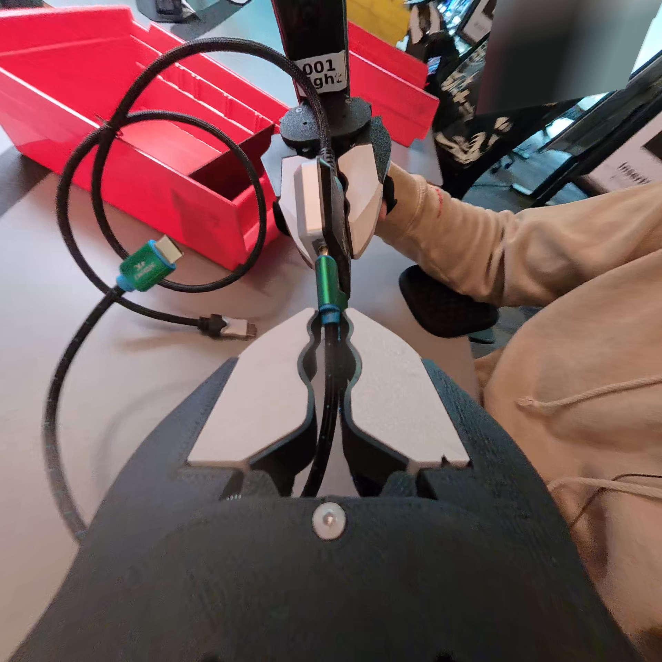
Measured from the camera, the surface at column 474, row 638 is 0.038m away.
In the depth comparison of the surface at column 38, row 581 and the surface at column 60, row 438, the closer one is the surface at column 38, row 581.
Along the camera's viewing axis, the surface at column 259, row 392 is 0.081m out.
